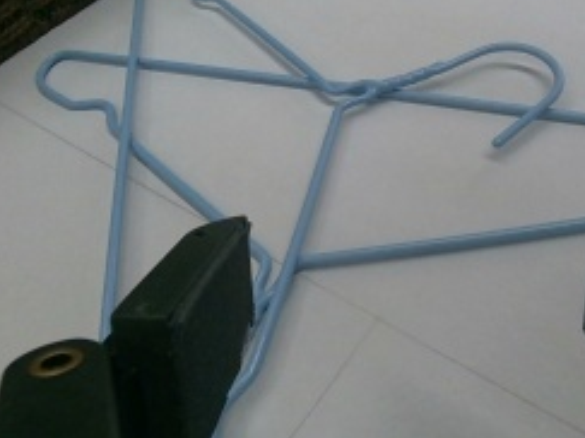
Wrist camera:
Need depth of the surface at (347, 145) from the camera.

0.230 meters

Is the surface at (136, 352) farther from the camera than the surface at (39, 287), or is it the other way around?

the surface at (39, 287)

Which one is more distant from the lens: the surface at (215, 239) or the surface at (133, 8)?

the surface at (133, 8)

Depth reading at the surface at (292, 431)?

0.160 meters

How far away does the surface at (205, 196) sit from the point where this was shot?

0.232 meters

Let me check the distance from the surface at (136, 352) to the surface at (39, 287).

0.170 meters

The surface at (347, 145) is how far from the surface at (215, 239)?

0.146 meters

